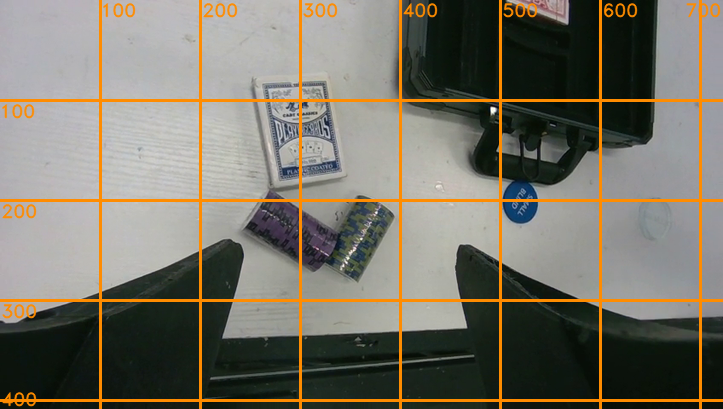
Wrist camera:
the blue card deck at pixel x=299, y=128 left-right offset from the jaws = left: 0.047 metres
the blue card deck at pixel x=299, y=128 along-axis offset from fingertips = 0.168 metres
